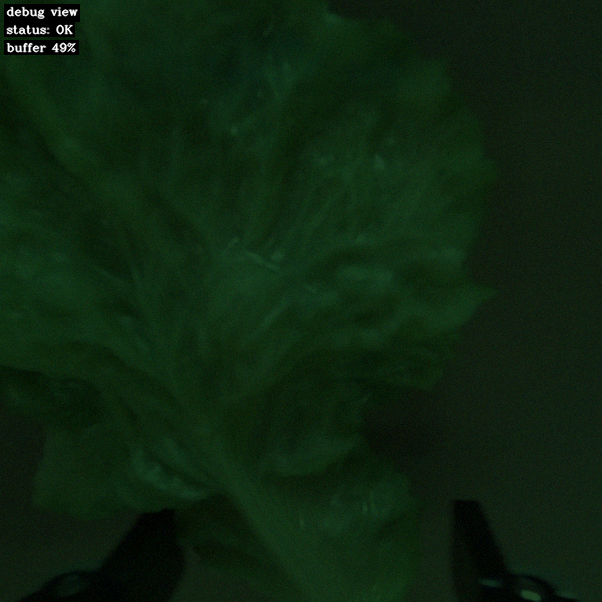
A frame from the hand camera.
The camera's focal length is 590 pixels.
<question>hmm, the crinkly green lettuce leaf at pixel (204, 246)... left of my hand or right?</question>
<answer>Left.</answer>
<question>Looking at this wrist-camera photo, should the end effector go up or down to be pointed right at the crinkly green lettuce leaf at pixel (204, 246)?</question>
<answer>Up.</answer>
